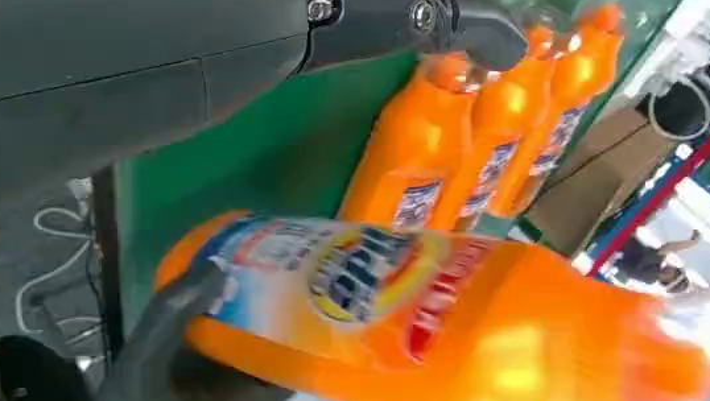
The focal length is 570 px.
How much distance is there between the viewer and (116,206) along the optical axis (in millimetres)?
338

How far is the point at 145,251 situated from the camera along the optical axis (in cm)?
38.2

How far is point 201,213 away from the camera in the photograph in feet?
1.300

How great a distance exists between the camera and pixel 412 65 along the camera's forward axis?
0.438 metres
